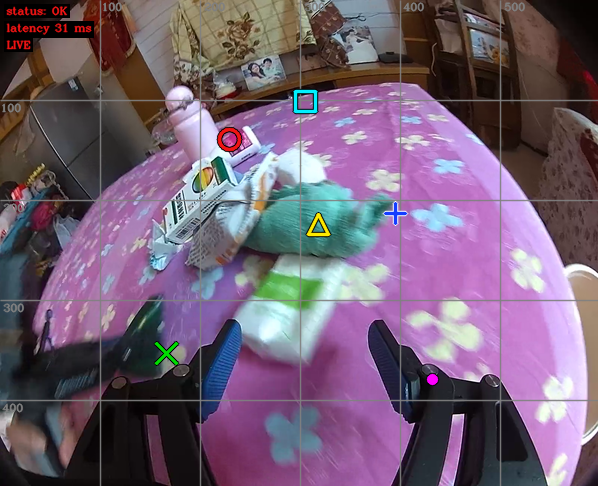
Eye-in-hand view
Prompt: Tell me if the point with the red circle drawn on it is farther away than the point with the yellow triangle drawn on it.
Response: Yes

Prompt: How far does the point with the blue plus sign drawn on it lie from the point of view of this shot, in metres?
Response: 0.190

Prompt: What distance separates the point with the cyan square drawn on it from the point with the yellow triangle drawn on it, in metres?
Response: 0.509

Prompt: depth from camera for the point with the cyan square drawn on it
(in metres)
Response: 0.476

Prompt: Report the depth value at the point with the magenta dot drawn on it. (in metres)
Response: 0.066

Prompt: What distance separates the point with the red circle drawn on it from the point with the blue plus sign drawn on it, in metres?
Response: 0.269

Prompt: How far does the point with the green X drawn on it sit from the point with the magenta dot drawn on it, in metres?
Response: 0.205

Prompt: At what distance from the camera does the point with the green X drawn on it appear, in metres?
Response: 0.174

